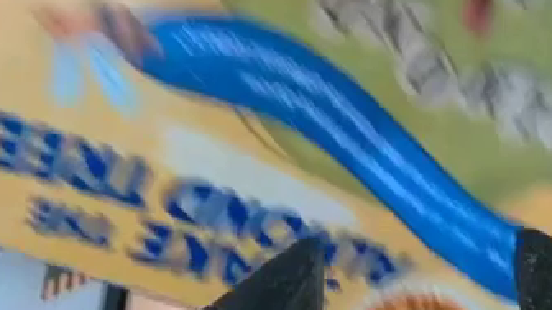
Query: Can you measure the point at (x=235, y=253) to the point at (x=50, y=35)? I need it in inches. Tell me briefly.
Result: The point at (x=235, y=253) and the point at (x=50, y=35) sit about 3.2in from each other.
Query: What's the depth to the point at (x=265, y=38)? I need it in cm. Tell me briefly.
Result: The z-distance from the camera to the point at (x=265, y=38) is 13.6cm.
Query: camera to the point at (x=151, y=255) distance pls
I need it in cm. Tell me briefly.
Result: Looking through the camera, the point at (x=151, y=255) is about 18.5cm away.
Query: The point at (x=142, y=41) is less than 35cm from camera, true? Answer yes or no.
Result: yes
